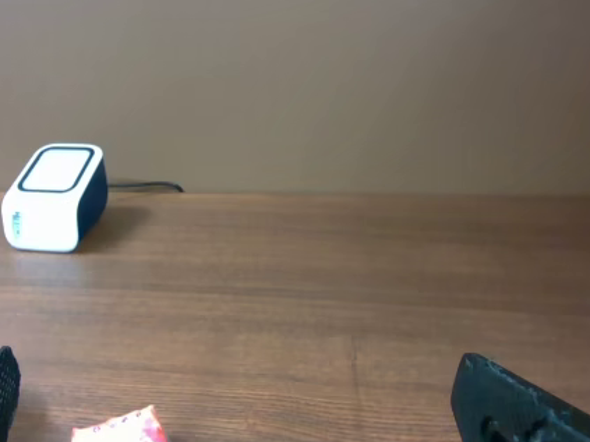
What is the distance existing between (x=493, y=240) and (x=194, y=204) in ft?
1.178

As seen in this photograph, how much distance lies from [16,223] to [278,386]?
0.337 meters

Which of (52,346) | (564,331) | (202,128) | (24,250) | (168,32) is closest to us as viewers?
(52,346)

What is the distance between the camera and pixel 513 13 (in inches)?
21.15

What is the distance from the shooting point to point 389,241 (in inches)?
20.63

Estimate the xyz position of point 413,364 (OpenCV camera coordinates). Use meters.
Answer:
(0.088, 0.109, 0.360)

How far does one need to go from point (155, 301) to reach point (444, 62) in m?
0.431

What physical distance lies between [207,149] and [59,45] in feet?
0.743

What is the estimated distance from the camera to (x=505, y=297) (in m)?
0.443

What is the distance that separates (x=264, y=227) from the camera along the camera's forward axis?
0.542m

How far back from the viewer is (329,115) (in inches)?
22.93

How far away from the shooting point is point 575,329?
1.341 ft

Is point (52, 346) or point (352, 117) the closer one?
point (52, 346)

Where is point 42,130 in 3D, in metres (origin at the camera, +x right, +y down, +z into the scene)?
(-0.344, -0.124, 0.574)

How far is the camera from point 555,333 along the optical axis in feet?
1.318

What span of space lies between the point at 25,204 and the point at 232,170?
264 millimetres

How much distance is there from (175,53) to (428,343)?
42.5cm

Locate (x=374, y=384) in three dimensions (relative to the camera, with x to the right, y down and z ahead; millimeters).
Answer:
(56, 118, 340)

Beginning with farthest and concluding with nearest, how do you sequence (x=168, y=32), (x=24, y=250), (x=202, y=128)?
(x=202, y=128) > (x=168, y=32) > (x=24, y=250)

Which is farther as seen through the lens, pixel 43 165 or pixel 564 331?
pixel 43 165

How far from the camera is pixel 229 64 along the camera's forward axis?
1.792 ft

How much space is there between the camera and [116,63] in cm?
53.8

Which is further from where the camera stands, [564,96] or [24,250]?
[564,96]
